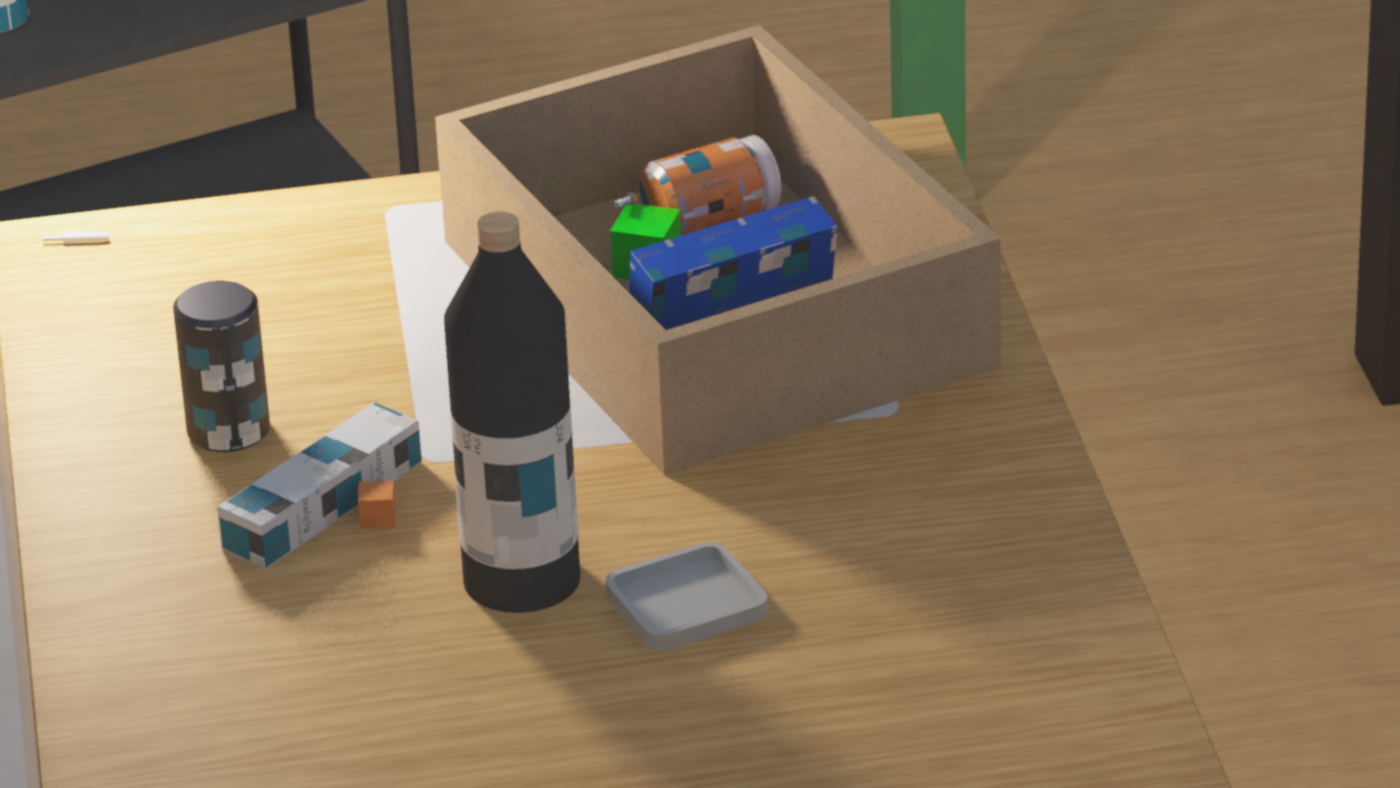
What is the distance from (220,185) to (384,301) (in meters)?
1.436

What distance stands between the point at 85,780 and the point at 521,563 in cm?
36.2

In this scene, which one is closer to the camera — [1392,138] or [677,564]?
[677,564]

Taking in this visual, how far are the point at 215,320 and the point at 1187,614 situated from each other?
172.7 cm

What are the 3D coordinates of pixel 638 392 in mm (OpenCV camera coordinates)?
(-47, -1, 3733)

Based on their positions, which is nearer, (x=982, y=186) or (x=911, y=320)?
(x=911, y=320)

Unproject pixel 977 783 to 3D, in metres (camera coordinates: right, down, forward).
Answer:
(0.194, 0.273, 3.398)

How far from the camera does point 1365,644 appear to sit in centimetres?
511.1

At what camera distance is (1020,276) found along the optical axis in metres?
5.748

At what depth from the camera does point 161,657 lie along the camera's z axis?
3.558 meters

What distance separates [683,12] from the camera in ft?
20.736

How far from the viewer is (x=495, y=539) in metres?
3.556

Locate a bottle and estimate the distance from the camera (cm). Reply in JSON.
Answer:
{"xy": [511, 428], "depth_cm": 349.9}

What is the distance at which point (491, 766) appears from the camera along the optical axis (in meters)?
3.434

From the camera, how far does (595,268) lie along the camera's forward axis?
3.762 m

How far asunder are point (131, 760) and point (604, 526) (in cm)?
43.2

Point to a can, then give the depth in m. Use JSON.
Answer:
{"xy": [221, 365], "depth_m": 3.734}

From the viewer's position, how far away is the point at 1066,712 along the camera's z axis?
346.4 cm

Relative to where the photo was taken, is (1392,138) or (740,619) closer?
(740,619)
